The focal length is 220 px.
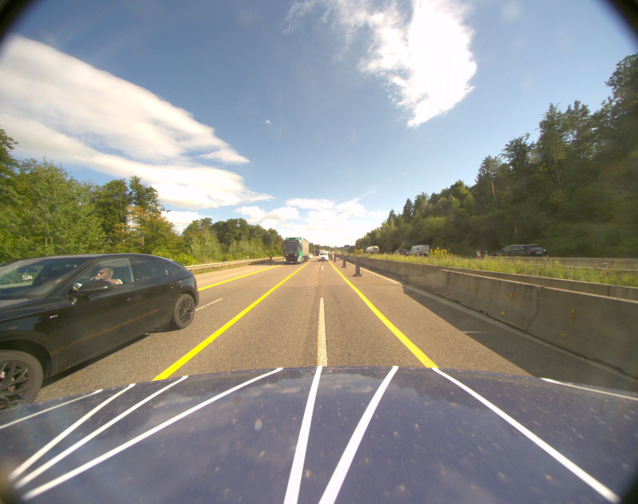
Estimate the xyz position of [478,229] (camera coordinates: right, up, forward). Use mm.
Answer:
(27857, 4403, 39482)

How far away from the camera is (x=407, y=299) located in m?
7.50

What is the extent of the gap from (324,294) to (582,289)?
6654 millimetres

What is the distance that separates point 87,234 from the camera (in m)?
21.1

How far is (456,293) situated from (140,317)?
7594mm

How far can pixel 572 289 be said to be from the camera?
4377mm

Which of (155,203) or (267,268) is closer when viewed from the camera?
(267,268)

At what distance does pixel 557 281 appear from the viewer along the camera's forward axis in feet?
16.5

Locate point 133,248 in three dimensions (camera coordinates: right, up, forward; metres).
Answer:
(-40.32, 1.24, 48.30)

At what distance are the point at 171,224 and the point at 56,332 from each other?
68539 millimetres

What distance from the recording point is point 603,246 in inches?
859

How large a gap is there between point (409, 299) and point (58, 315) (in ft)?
25.3

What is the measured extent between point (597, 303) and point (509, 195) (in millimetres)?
75952

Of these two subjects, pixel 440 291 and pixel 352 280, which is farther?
pixel 352 280

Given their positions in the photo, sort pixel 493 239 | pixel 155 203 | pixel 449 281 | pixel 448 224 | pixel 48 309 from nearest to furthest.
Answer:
pixel 48 309 → pixel 449 281 → pixel 493 239 → pixel 448 224 → pixel 155 203

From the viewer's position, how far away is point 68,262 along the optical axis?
17315 mm

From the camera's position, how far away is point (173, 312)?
14.8 feet

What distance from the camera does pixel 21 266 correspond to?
56.6ft

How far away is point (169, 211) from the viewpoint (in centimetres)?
7929

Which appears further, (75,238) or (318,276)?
(75,238)

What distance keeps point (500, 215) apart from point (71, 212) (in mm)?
53675

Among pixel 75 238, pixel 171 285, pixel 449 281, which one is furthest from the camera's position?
pixel 75 238

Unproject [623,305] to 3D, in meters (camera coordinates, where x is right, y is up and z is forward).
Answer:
(4.91, -0.83, 3.62)
